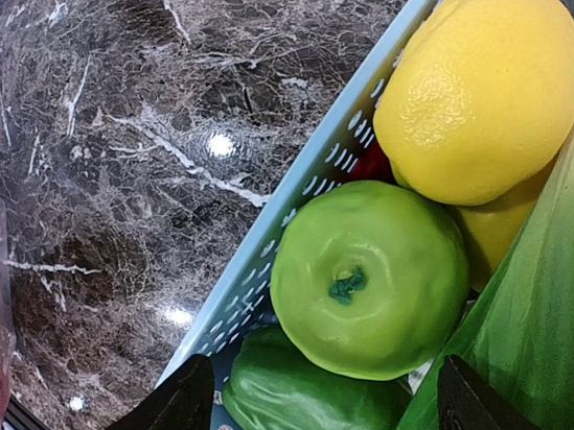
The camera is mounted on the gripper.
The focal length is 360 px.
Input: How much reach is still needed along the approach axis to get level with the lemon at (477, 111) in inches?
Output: About 1.0 inches.
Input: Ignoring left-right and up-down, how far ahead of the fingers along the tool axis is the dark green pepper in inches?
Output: About 0.8 inches.
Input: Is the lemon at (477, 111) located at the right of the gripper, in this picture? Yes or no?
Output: Yes.
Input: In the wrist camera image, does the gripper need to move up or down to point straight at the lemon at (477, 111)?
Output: Up.
